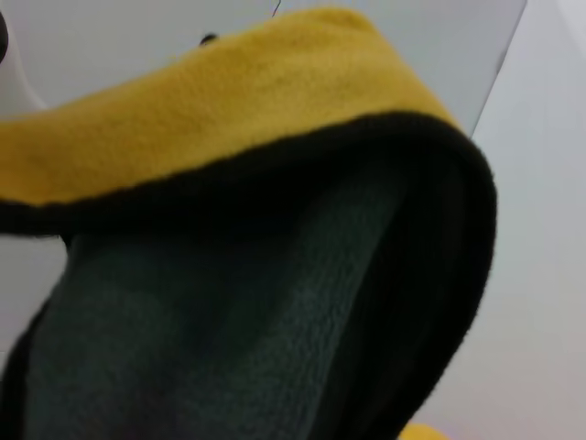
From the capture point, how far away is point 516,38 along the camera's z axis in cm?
98.5

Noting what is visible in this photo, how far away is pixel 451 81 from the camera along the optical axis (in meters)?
0.922

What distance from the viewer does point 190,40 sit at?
0.713 meters

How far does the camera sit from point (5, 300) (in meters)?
0.626

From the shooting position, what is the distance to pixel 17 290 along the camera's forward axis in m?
0.632

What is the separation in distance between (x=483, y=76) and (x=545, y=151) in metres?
0.237

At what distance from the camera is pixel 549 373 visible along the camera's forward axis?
0.597 m

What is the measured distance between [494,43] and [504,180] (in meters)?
0.300

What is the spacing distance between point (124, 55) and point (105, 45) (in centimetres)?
2.4

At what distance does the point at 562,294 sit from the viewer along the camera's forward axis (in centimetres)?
63.3

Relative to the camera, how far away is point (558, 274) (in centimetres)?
65.1

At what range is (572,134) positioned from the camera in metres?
0.756

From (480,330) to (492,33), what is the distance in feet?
1.794

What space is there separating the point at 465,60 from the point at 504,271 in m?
0.400

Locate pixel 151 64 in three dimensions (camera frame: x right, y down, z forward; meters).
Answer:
(-0.183, -0.195, 0.692)

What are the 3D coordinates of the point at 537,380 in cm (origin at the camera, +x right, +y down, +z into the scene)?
(25.8, 17.2, 60.5)

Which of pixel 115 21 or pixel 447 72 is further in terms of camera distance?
pixel 447 72

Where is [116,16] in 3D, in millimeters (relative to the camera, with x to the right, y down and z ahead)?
(-218, -246, 669)

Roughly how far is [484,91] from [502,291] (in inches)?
16.08

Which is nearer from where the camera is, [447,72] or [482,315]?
[482,315]
